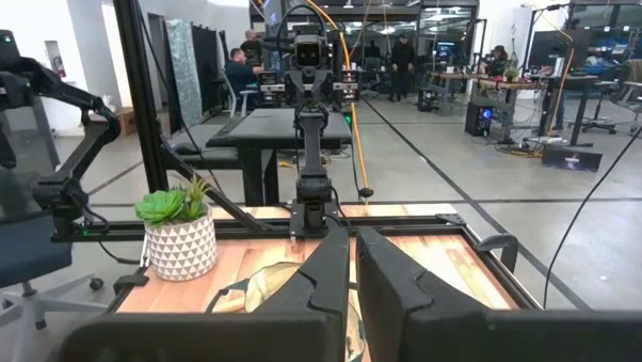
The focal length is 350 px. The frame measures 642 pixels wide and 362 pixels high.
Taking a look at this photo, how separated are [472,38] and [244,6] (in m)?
3.899

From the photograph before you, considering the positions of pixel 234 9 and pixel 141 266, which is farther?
pixel 234 9

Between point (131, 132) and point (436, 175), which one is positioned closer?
point (436, 175)

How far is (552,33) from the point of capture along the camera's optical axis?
4138mm

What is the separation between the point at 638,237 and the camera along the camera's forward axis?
8.175 ft

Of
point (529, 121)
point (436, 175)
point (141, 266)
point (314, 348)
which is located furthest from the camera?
point (529, 121)

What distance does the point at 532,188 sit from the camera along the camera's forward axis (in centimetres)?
336.9

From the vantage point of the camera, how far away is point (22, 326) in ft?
4.958

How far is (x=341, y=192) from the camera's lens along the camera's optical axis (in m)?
3.328

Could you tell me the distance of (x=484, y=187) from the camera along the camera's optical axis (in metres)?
3.414

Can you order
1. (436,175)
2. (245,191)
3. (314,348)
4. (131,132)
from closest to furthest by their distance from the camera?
1. (314,348)
2. (245,191)
3. (436,175)
4. (131,132)

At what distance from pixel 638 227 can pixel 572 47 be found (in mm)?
2369

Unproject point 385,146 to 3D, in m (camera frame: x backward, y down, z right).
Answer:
(-4.874, -0.480, 0.907)

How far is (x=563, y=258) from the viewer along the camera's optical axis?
2249mm

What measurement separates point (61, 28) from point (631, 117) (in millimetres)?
8505

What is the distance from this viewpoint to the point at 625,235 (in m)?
2.527

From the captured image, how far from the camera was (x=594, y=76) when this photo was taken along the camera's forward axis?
160.77 inches

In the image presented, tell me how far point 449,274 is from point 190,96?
5.464 m

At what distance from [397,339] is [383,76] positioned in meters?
6.947

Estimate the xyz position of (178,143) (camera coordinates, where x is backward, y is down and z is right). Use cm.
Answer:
(-134.7, -14.6, -55.6)

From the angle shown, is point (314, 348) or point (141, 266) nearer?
point (314, 348)

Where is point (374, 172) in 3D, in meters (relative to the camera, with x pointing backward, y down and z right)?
(-3.890, -0.096, 0.604)

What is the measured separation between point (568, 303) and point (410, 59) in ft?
17.216
